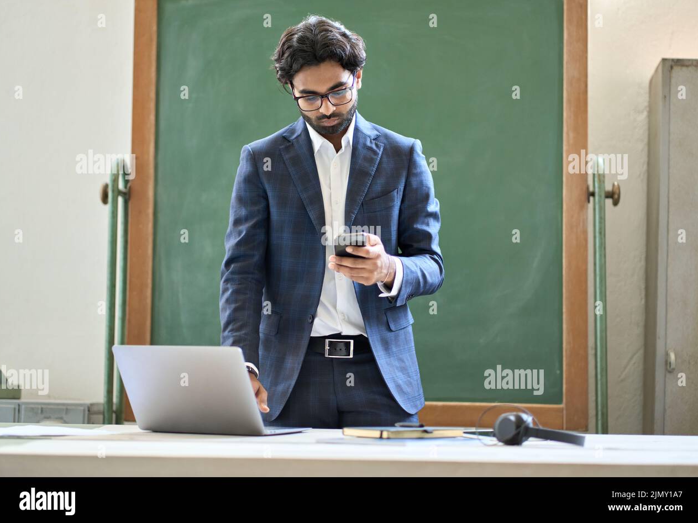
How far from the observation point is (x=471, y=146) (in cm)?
282

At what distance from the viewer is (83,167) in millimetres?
3127

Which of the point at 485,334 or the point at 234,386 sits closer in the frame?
the point at 234,386

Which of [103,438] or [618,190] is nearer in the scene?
[103,438]

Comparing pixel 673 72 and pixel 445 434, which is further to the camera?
pixel 673 72

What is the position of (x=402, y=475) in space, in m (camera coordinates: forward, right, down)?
(0.89, 0.06, 0.26)

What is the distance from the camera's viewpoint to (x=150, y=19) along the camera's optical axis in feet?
9.52

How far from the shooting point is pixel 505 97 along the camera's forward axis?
281cm

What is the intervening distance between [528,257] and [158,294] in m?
1.44

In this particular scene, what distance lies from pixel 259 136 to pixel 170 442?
6.39ft

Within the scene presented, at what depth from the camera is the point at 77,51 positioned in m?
3.15

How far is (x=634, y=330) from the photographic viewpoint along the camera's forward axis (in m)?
2.82

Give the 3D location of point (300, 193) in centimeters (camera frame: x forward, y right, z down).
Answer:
(186, -12, -17)

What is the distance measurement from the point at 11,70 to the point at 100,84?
438 mm

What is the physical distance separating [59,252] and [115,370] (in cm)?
67

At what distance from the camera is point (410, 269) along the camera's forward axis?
65.8 inches

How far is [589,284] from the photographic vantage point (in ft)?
9.19

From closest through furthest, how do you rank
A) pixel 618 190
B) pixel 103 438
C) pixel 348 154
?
pixel 103 438, pixel 348 154, pixel 618 190

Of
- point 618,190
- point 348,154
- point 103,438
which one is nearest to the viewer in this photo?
point 103,438

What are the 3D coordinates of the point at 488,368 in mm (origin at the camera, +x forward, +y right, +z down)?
(2774, 531, 405)

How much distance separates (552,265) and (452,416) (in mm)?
683

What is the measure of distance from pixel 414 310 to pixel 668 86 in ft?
4.09

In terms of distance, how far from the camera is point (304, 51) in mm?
1758
